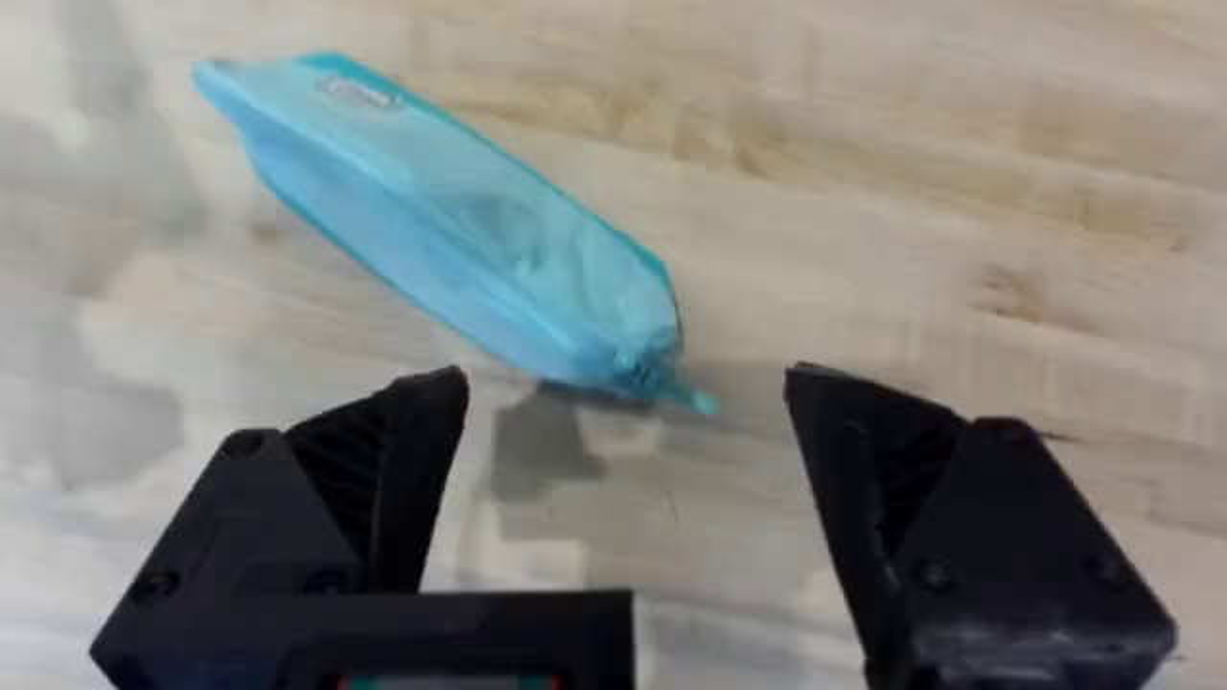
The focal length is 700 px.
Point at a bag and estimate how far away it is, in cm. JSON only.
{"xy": [424, 200], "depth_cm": 27.8}
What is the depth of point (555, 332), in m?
0.28
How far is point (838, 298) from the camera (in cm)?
36.5
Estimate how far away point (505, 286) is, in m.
0.28
